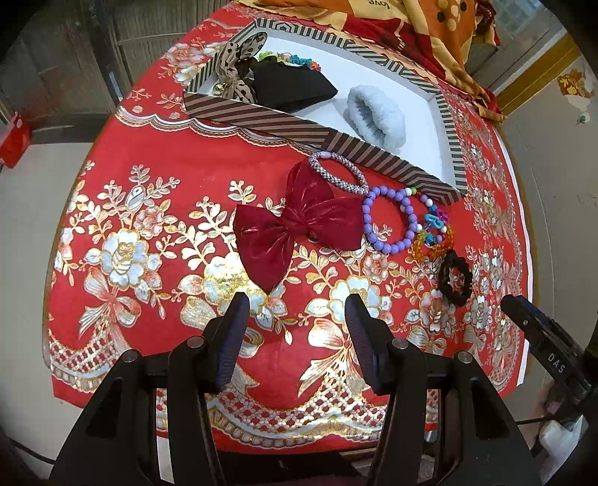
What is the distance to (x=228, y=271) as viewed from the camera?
0.570 ft

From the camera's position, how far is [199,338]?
0.078 metres

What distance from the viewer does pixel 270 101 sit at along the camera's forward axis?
18.4 cm

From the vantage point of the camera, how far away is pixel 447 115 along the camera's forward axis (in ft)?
0.849

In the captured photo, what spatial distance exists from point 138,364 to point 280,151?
0.667ft

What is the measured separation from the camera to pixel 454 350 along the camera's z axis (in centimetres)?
20.6

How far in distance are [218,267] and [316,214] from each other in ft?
0.284

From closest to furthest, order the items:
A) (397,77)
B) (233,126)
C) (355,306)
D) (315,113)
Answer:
(355,306), (233,126), (315,113), (397,77)

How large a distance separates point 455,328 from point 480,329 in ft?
0.212

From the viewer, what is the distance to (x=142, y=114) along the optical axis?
18.0cm

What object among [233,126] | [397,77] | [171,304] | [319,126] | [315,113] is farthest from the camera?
[397,77]

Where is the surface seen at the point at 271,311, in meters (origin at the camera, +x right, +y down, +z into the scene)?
(-0.019, 0.052, 0.174)

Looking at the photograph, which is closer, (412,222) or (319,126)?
(319,126)

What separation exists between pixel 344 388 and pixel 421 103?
1.386 ft

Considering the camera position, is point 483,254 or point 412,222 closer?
point 412,222

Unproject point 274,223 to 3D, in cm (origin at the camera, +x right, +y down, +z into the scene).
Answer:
(-1.6, -1.5, 16.9)

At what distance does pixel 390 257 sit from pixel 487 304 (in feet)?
0.646

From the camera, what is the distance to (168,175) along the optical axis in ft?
0.585

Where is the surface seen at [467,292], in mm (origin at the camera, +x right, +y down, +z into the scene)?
(206, 58, 218)

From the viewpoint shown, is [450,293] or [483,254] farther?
[483,254]

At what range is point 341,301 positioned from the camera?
0.189 meters

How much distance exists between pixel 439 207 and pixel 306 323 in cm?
21.3

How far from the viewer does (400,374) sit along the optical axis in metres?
0.062
